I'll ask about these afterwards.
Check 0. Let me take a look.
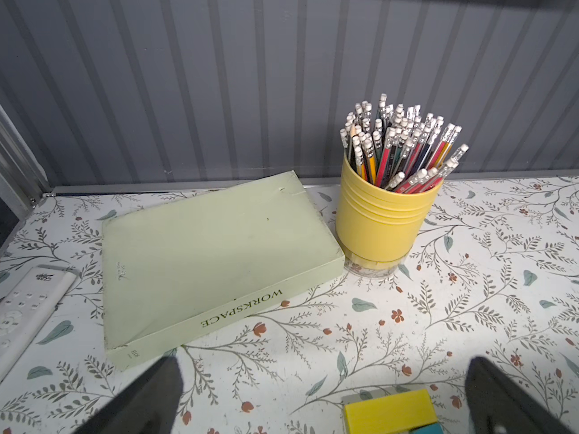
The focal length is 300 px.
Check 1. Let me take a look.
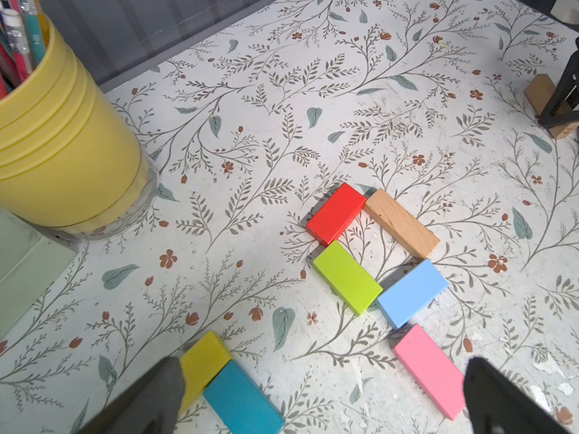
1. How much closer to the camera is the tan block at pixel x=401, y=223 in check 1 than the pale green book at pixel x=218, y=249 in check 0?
8.9 centimeters.
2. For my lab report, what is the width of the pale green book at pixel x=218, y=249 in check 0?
About 17.6 centimeters.
